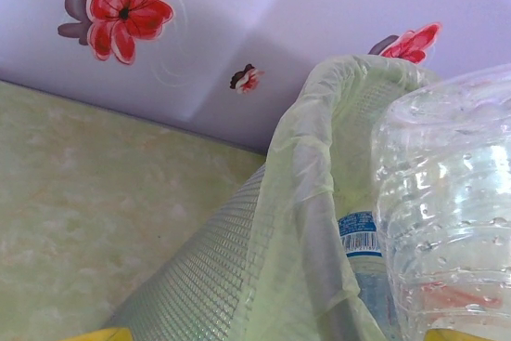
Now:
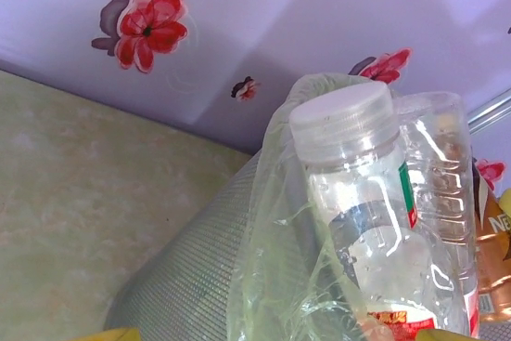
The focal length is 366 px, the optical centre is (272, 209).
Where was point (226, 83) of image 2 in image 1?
[224, 72]
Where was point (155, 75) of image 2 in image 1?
[139, 66]
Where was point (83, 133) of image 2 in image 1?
[54, 139]
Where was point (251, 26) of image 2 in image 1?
[250, 2]
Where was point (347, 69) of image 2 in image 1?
[365, 50]
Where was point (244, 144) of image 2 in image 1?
[247, 141]
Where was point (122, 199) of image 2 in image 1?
[104, 216]
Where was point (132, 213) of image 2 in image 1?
[115, 232]
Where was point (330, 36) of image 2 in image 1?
[345, 12]
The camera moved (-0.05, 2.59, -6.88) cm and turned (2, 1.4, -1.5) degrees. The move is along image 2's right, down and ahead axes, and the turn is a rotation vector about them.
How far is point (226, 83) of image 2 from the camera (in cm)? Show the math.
Same point in image 1: (224, 72)
Lens distortion: small
Corrected for the turn = (224, 72) rotated by (-2, -1.4, 1.5) degrees = (219, 85)
Disparity in x = 219 - 226 = -7 px, too small to triangulate
Depth by eye ≈ 50.1 cm
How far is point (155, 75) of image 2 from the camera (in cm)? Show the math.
Same point in image 1: (139, 66)
Lens distortion: small
Corrected for the turn = (139, 66) rotated by (-2, -1.4, 1.5) degrees = (134, 76)
Disparity in x = 134 - 155 = -21 px
Pixels from centre = 134 - 272 = -138 px
Depth = (focal length * move right - pixels from centre * move ahead) / disparity = (366 * (-0.05) - (-138) * (-6.88)) / (-21) = (-18.3 - 949.44) / (-21) = -967.74 / (-21) = 46.1 cm
